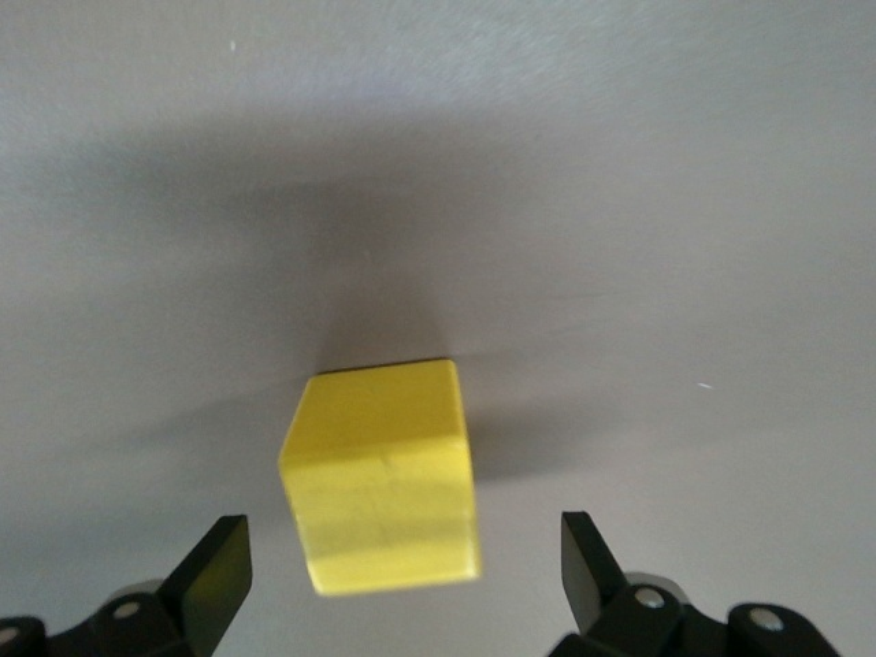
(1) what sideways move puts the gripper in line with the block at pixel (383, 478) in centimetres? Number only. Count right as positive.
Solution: -0.4
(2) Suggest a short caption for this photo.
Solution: Yellow block near gripper fingers
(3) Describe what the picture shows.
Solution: A yellow block sits on a plain grey surface, casting soft shadows, with the two black fingers of an open gripper at the bottom of the view.
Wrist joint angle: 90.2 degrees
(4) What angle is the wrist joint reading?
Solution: 90.2 degrees
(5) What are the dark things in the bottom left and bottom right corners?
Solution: Black gripper fingers
